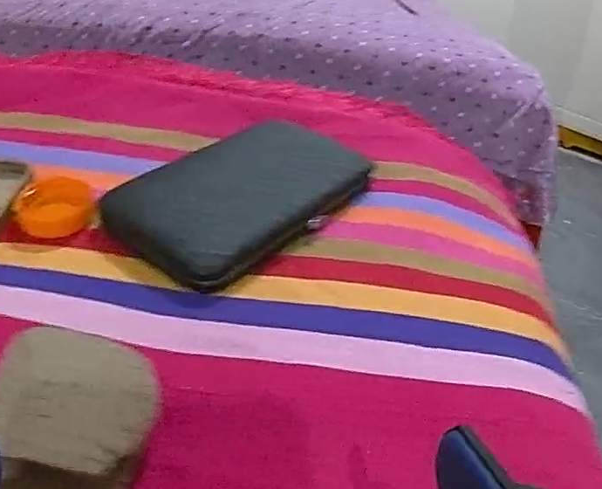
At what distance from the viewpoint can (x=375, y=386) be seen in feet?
0.646

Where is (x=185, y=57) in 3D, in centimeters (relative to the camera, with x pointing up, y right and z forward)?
(33.7, -19.8, 90.7)

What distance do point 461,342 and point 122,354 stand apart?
0.466ft

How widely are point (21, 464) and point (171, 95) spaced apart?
0.289 meters

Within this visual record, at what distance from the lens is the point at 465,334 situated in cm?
23.1

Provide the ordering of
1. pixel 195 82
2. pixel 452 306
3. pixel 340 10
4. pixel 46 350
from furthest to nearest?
1. pixel 340 10
2. pixel 195 82
3. pixel 452 306
4. pixel 46 350

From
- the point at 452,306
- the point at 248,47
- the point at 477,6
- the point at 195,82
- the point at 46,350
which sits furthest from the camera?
the point at 477,6

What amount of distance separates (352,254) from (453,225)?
3.08 inches

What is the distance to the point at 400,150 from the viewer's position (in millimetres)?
360

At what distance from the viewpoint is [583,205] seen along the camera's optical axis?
1806 millimetres

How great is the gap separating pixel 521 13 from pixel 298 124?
217.7 centimetres

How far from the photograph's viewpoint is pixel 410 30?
100.1 centimetres

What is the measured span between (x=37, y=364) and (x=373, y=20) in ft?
3.328

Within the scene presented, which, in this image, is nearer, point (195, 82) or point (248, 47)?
point (195, 82)

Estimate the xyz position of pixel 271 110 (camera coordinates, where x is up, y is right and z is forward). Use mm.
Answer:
(93, -19, 365)

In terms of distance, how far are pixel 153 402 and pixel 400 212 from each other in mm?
191

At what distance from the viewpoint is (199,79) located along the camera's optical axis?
1.314 feet

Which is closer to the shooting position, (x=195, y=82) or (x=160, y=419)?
(x=160, y=419)

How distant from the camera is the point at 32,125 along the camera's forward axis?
31.5 centimetres

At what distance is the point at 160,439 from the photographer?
0.160 metres

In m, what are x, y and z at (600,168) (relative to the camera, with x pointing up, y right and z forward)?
(0.372, 1.442, 2.267)

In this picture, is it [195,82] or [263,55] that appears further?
[263,55]

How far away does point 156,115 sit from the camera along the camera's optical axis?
0.341 meters
